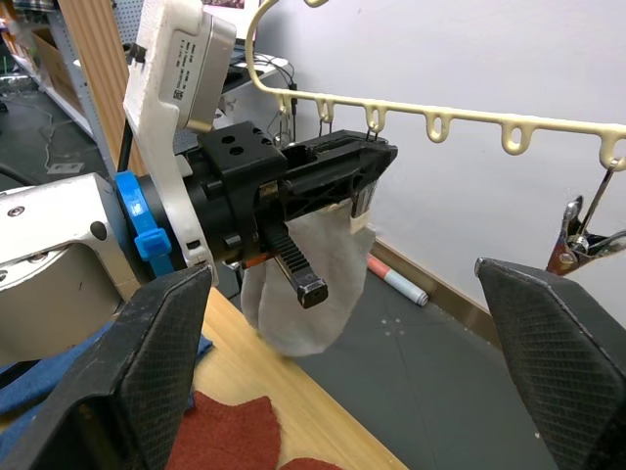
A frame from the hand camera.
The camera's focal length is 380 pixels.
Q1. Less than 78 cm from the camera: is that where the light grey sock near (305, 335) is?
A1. yes

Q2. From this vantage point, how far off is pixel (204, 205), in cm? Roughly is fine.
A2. 16 cm or so.

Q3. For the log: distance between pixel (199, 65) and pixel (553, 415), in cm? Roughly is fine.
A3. approx 15 cm

